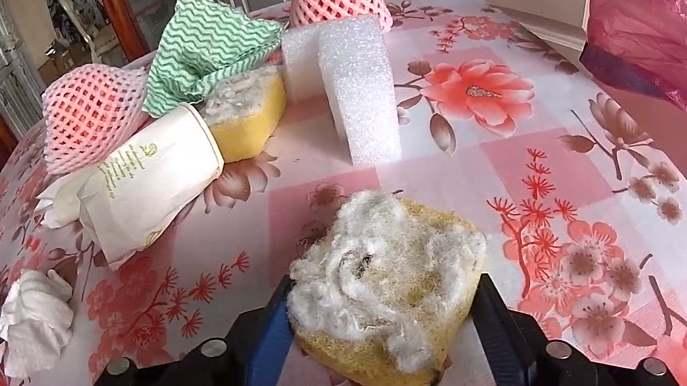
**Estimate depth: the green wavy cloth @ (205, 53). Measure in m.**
I'd say 0.223 metres.

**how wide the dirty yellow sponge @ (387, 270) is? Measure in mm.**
Something like 58 millimetres.

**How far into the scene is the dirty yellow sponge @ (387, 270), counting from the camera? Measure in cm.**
About 10.9 centimetres from the camera.

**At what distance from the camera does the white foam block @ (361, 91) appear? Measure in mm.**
It's roughly 151 millimetres from the lens.

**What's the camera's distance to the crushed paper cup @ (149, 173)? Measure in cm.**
14.5 centimetres.

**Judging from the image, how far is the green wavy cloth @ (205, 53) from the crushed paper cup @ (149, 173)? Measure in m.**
About 0.127 metres, straight-line.

